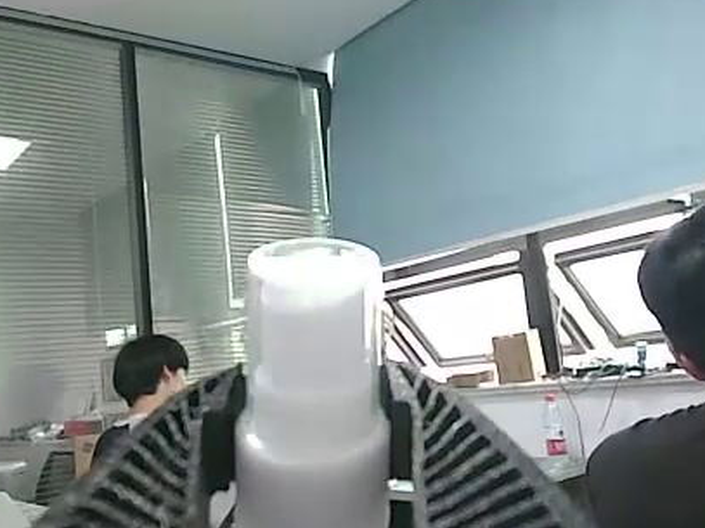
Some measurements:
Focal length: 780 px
The distance from the camera to the spot at pixel (63, 51) is 2.97 m.
The distance from the camera to the spot at pixel (141, 19) is 3.02 m.
The distance from the camera to the spot at pixel (562, 447) is 2.39 m.
The distance from the camera to the spot at pixel (222, 146) is 3.26 m.
The distance from the camera to the spot at pixel (678, 144) is 2.28 m.
The distance from the camera to the spot at pixel (172, 35) is 3.14 m.
